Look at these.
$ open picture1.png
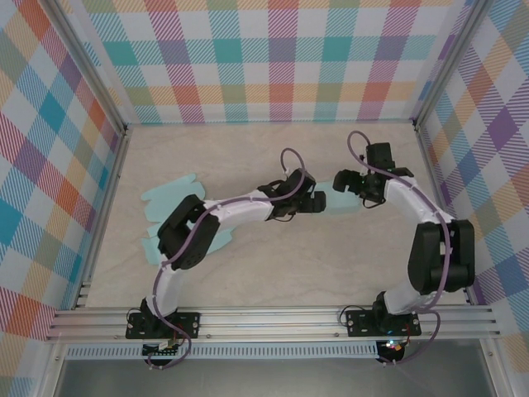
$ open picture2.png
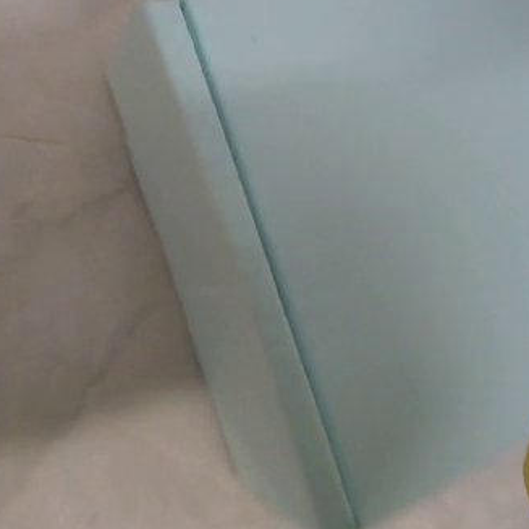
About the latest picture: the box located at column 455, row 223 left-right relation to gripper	Right
